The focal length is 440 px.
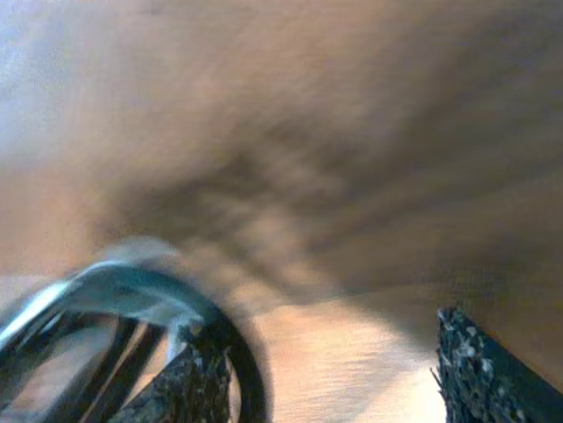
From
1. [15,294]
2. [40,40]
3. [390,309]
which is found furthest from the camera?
[15,294]

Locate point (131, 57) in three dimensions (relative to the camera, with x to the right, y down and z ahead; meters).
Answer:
(-0.056, -0.058, 0.171)

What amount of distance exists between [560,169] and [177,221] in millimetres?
125

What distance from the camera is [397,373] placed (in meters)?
0.109

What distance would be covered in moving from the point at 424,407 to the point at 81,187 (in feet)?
0.580

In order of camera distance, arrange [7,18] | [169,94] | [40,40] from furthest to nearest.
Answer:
[7,18]
[40,40]
[169,94]

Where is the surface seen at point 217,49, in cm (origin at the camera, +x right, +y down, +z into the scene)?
(-2.0, -5.0, 13.8)

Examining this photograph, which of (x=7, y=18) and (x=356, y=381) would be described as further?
(x=7, y=18)

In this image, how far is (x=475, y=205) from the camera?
90 mm

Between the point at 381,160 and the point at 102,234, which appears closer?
the point at 381,160

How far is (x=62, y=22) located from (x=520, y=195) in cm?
20.6

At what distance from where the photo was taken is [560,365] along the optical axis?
83mm

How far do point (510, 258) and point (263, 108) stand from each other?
77mm

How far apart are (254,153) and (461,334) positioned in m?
0.076

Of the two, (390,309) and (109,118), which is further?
(109,118)

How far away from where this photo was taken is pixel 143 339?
15.8cm

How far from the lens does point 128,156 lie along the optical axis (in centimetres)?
18.2

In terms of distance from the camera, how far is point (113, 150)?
0.618 feet

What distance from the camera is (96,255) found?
21.3cm

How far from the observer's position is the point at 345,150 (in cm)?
11.1

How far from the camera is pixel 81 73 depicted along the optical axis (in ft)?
0.654

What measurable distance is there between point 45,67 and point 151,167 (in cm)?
9.9

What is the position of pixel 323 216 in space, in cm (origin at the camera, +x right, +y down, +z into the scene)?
(1.2, 0.1, 11.8)
